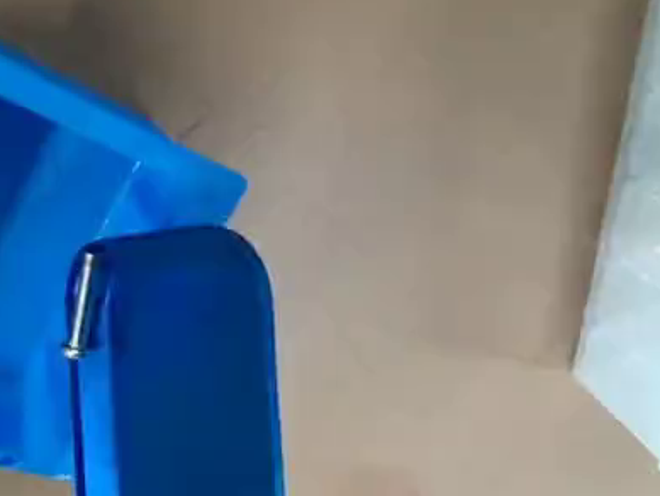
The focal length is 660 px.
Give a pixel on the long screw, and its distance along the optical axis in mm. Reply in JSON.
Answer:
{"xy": [82, 303], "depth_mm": 169}

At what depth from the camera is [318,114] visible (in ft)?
1.032

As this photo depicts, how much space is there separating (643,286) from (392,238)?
0.554 feet

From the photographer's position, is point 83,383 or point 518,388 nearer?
point 83,383

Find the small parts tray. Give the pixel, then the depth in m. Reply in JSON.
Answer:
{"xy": [178, 411], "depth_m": 0.166}

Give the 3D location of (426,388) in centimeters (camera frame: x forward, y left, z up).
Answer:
(43.7, -6.5, -9.5)

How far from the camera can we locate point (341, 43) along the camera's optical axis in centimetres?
30.4

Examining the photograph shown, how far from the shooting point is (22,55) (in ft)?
0.827

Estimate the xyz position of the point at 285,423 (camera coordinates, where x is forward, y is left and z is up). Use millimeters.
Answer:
(397, 27, -109)

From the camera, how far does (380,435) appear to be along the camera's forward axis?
1.444 ft

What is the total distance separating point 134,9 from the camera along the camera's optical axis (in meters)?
0.262

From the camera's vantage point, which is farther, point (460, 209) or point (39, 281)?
point (460, 209)

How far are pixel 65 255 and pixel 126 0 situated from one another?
0.110m

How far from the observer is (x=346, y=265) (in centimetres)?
36.2

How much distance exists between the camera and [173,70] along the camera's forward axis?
0.914 ft

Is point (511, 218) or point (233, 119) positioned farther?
point (511, 218)

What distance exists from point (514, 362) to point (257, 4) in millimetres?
304

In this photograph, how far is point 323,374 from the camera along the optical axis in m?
0.391

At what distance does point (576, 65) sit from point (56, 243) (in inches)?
11.03
